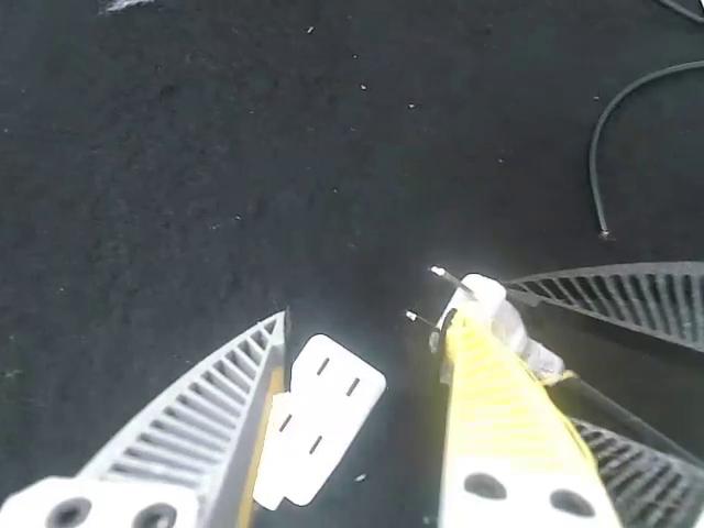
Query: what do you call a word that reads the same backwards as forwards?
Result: It's called a palindrome.
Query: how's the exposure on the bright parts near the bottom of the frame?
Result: The white and yellow parts there look overexposed and washed out.
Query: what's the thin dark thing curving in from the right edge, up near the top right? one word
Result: Cable
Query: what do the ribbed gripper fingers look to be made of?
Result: Probably molded plastic or rubber
Query: i need the depth for pixel <586, 476>
Answer in mm.
Result: 73 mm, roughly.
Query: Report the depth value at pixel <607, 249>. Answer in mm.
Result: Around 204 mm.
Query: Looking at this photo, is the white outlet block near <315, 421> or the held plug near <484, 303> farther from where the picture was taken?
Result: The white outlet block is the more distant one.
